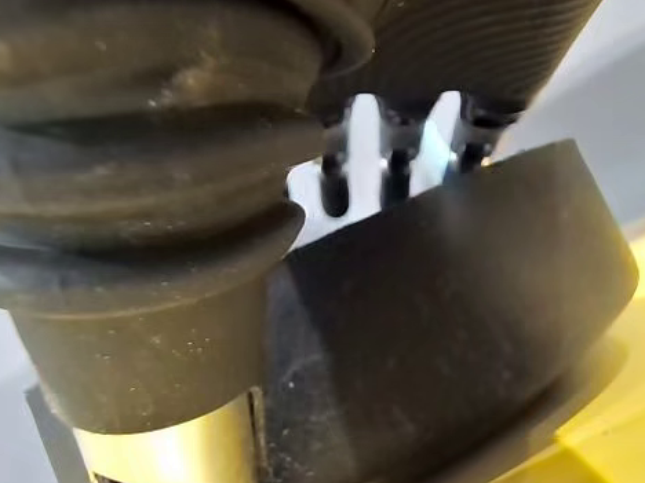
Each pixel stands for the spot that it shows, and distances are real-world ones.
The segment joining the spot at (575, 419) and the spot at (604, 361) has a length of 1.2 inches.
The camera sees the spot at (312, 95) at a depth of 3.7 inches.
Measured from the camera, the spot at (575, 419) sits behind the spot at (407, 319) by 1.0 inches.
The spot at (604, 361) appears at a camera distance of 5.8 inches.
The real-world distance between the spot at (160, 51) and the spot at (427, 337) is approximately 3.4 inches.
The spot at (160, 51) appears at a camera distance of 1.9 inches.
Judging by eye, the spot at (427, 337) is 4.2 inches from the camera.
